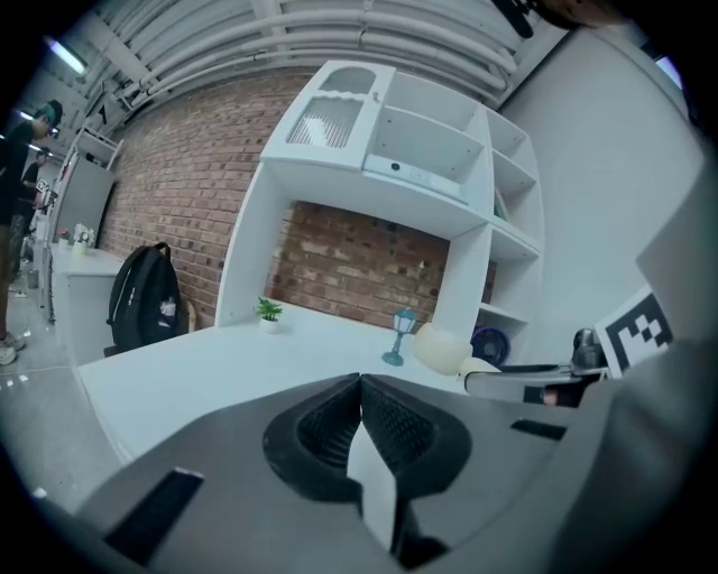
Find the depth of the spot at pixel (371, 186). Somewhere near 0.45 meters.
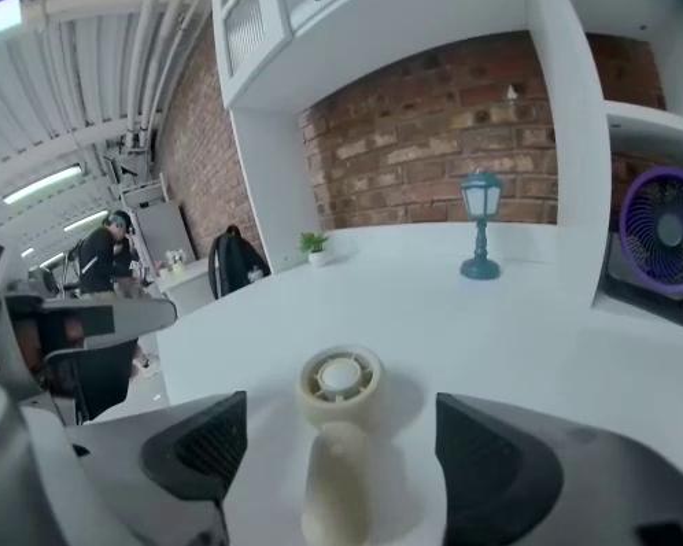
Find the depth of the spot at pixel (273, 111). Somewhere near 0.58 meters.
